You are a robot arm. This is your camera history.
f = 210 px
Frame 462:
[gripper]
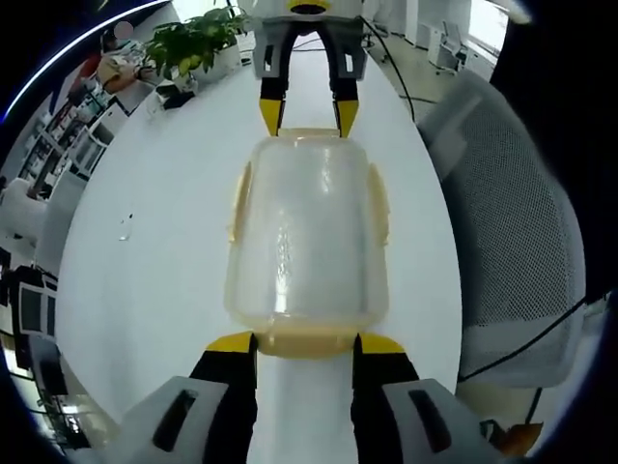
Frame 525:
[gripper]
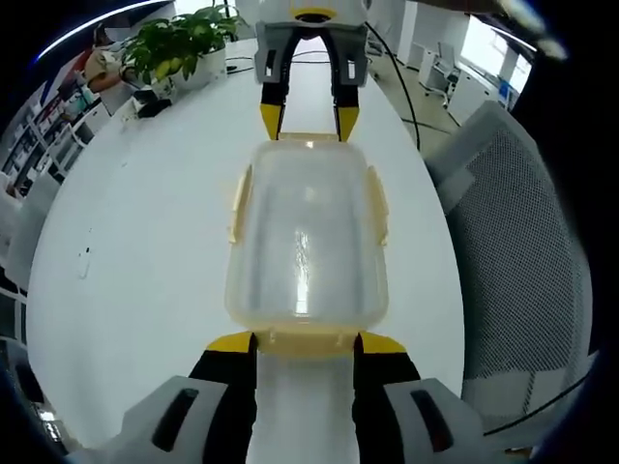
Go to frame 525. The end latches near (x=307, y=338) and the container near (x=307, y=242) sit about 8.9 centimetres from each other.
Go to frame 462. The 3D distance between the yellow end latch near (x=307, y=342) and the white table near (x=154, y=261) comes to 29.4 centimetres.
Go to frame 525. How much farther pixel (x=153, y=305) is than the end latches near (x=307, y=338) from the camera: 7.0 centimetres.
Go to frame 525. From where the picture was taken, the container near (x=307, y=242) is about 17.8 centimetres away.
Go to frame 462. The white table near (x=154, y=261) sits 26.6 centimetres from the camera.
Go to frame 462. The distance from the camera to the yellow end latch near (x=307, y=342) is 10.9 centimetres.
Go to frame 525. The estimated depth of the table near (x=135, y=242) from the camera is 21.4 centimetres.
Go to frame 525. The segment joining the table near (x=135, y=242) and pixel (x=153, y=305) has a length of 10.2 centimetres.
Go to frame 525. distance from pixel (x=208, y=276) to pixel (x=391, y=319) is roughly 19.1 centimetres
